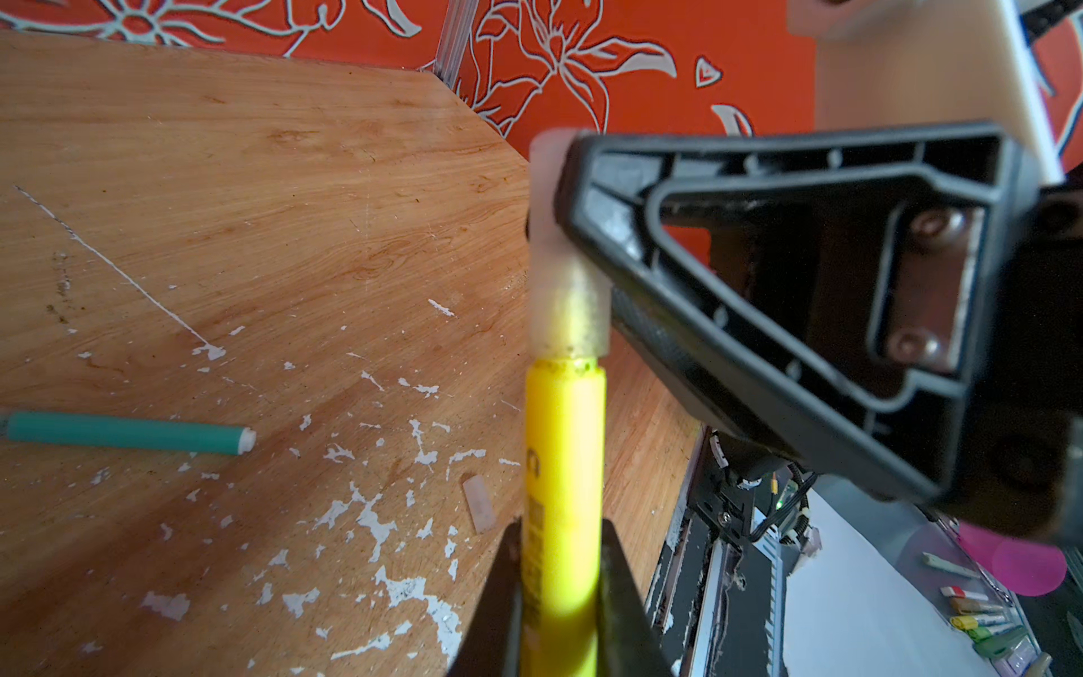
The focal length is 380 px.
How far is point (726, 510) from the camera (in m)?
0.390
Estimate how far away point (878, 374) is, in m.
0.067
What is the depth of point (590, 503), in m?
0.067
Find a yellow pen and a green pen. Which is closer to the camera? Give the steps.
Yellow pen: at (569, 288), depth ≈ 6.5 cm
Green pen: at (107, 426), depth ≈ 20.3 cm
Depths: 6.5 < 20.3
Answer: yellow pen
